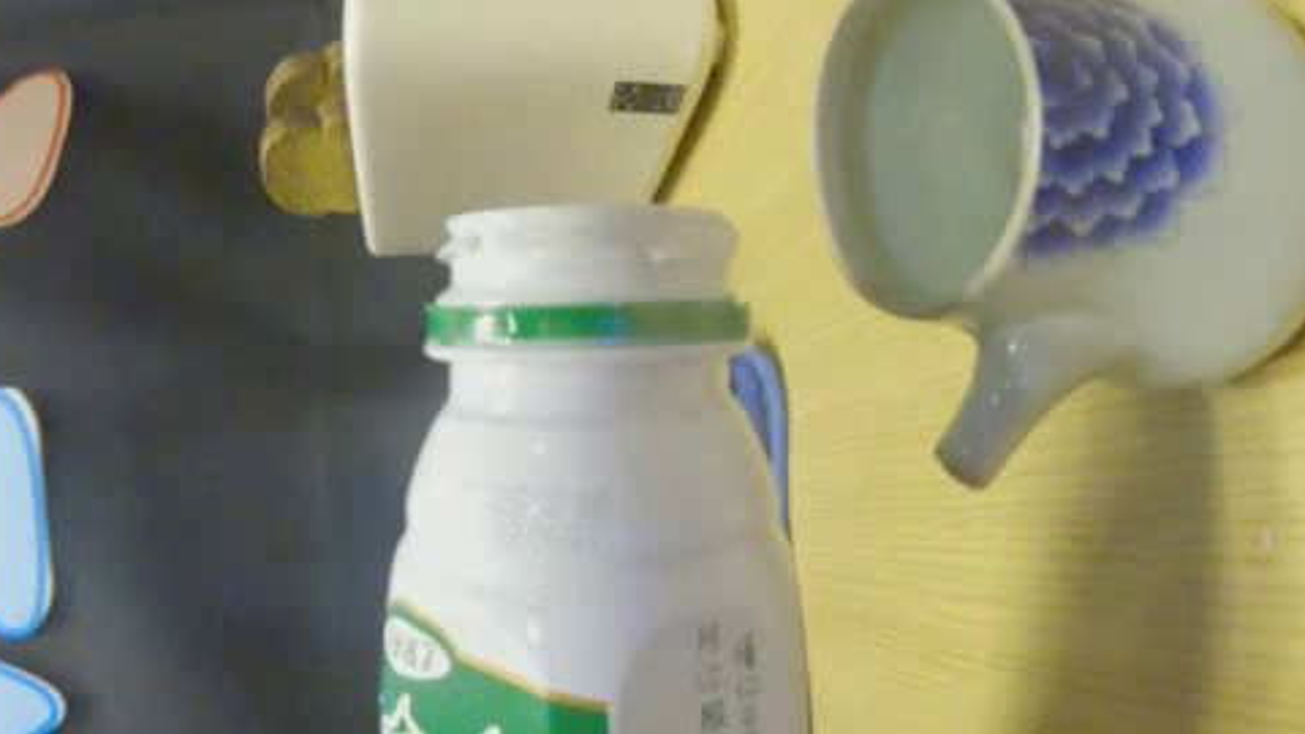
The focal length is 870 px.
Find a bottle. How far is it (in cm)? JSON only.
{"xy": [588, 640], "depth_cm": 9.1}
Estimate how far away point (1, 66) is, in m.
0.425
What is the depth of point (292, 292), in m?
0.504
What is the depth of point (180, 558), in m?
0.477
